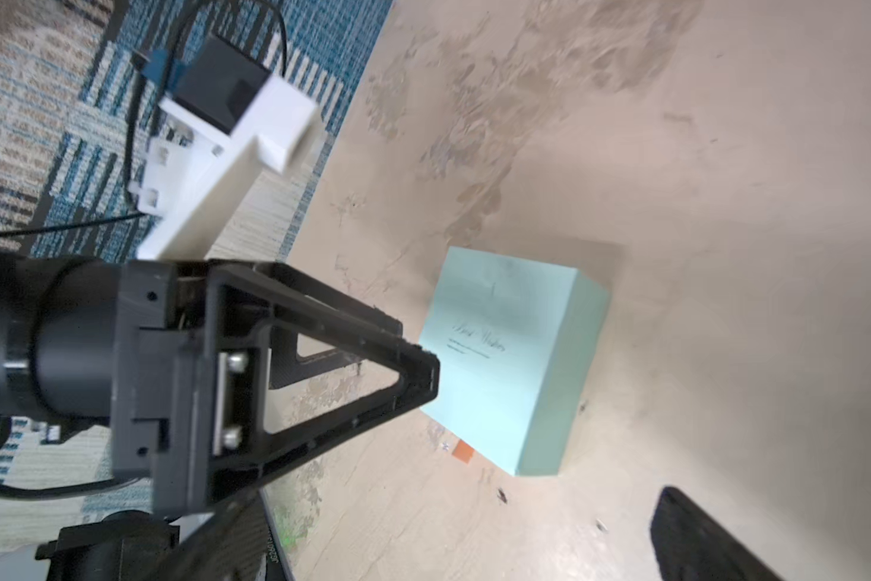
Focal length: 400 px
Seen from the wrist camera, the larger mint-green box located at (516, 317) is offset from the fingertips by 3 centimeters to the right.
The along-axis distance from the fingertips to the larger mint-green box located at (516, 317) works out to 11 centimeters.
